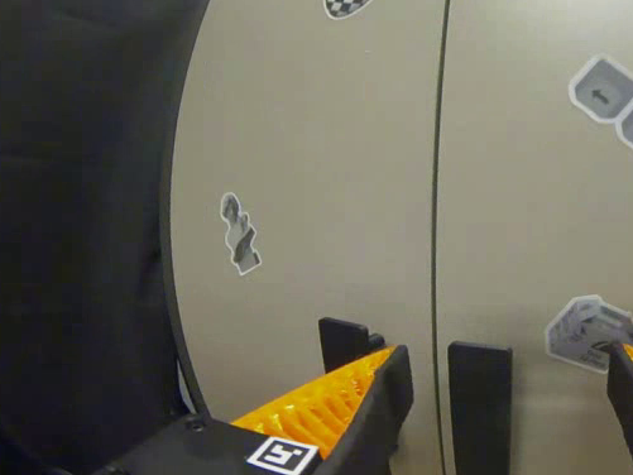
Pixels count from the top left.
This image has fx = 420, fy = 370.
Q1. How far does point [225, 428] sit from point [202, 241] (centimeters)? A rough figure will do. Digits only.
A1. 24

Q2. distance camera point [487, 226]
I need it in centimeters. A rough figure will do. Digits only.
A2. 18

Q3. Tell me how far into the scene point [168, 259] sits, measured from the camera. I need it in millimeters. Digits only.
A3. 368

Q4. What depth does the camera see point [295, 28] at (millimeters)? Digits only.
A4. 256

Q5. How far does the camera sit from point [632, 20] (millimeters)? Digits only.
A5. 125

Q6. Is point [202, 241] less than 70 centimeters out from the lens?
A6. yes

